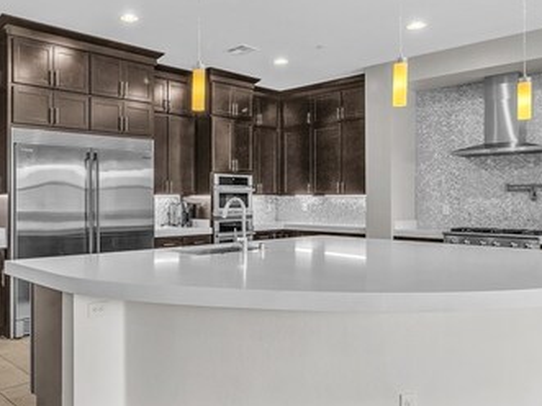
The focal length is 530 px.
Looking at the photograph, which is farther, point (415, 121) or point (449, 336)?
point (415, 121)

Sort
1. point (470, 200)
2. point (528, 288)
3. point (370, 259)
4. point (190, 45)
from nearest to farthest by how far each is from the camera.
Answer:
point (528, 288) → point (370, 259) → point (190, 45) → point (470, 200)

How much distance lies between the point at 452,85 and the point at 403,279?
474cm

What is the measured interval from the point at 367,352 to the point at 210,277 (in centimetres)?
77

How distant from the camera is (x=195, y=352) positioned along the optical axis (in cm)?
239

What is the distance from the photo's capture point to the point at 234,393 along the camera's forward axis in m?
2.37

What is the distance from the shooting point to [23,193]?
4285mm

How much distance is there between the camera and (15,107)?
4276mm

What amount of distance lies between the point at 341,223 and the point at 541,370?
484cm

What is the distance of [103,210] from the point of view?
16.1 ft

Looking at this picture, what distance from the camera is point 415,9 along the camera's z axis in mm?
4661

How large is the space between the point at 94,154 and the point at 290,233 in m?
3.29

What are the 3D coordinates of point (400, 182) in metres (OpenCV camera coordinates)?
(1.46, -0.24, 6.58)

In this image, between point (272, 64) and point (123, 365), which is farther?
point (272, 64)

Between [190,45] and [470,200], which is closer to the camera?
[190,45]

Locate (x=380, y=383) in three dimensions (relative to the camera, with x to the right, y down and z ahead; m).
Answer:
(0.46, 0.78, 2.41)

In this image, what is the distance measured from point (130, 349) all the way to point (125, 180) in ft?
9.51

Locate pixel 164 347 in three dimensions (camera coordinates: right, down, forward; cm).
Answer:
(-50, 68, 243)

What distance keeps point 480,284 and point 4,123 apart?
3.84 m

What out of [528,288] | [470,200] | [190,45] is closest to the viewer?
[528,288]

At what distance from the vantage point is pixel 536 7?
4.79m

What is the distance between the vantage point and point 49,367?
2583 mm

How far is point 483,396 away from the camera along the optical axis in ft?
8.58
